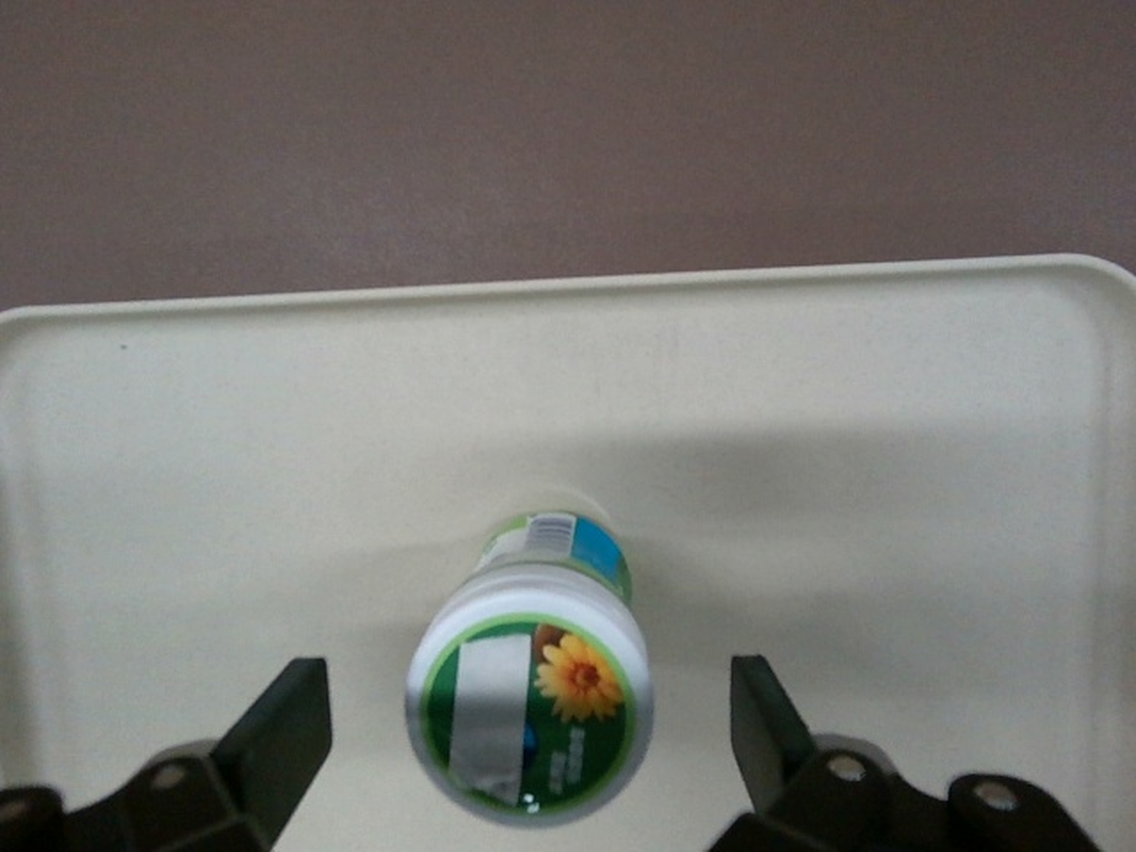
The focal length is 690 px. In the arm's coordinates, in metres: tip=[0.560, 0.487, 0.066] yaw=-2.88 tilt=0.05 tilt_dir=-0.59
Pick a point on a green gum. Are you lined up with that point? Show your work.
Green gum: at (529, 705)
Spot straight below the gripper: (533, 662)
Offset right in the image: about 0.001 m
Offset up in the image: about -0.004 m
Image right, in the arm's axes = (cos(yaw), sin(yaw)) = (cos(-2.88), sin(-2.88)) = (-0.966, -0.259)
Image up, in the arm's axes = (-sin(yaw), cos(yaw)) = (0.259, -0.966)
Move = offset right * image right + offset up * image up = 0.001 * (-0.966, -0.259) + (-0.004) * (0.259, -0.966) = (-0.002, 0.004) m
Target = tip + move = (0.560, 0.487) + (-0.002, 0.004) = (0.558, 0.491) m
Length of the move = sqrt((-0.002)^2 + 0.004^2) = 0.004 m
Lined up (within 0.02 m)? 0.004 < 0.02, so yes
